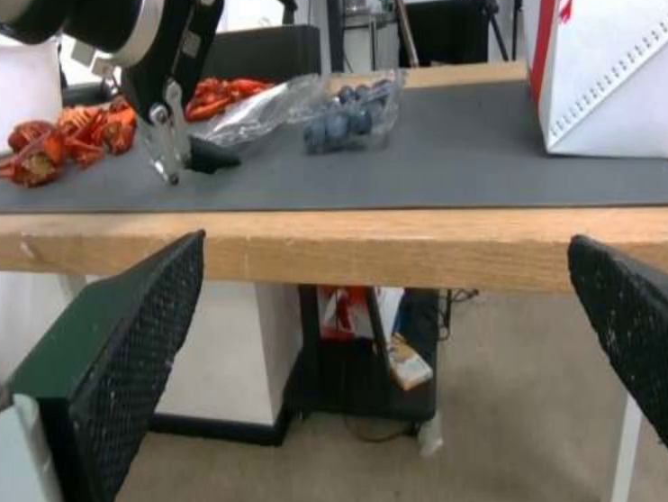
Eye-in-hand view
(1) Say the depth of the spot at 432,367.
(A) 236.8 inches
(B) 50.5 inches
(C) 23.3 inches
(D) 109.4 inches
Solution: (B)
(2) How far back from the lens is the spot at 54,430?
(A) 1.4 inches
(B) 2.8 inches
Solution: (B)
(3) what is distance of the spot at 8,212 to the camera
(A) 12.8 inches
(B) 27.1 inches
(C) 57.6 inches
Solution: (A)
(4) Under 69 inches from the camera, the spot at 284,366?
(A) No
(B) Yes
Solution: (B)
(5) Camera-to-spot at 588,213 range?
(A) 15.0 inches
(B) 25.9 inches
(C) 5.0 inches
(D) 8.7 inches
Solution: (D)
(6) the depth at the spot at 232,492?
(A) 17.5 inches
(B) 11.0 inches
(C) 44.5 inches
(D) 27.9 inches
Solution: (C)
